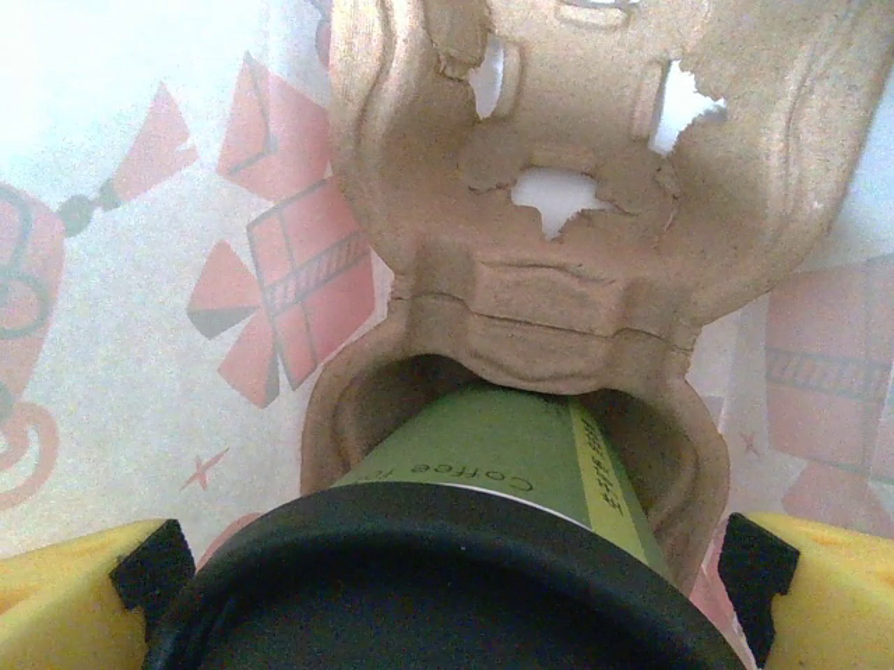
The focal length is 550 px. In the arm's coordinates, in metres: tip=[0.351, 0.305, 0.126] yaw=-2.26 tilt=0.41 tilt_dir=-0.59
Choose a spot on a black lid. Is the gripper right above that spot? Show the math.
Black lid: at (361, 575)
Where the gripper would land: (458, 542)
Gap right in the image ≈ -0.012 m
Gap up in the image ≈ 0.007 m (as if seen from straight overhead; perspective puts the point's pixel below the landing spot)
Image right, in the arm's axes = (cos(yaw), sin(yaw)) = (cos(-2.26), sin(-2.26)) = (-0.636, -0.772)
Image up, in the arm's axes = (-sin(yaw), cos(yaw)) = (0.772, -0.636)
Move = gap right × image right + gap up × image up = -0.012 × (-0.636, -0.772) + 0.007 × (0.772, -0.636) = (0.013, 0.005) m
Goal = tip + move = (0.351, 0.305) + (0.013, 0.005) = (0.364, 0.310) m
Distance to move = √(0.013² + 0.005²) = 0.014 m
Lined up (within 0.02 m)? 0.014 < 0.02, so yes
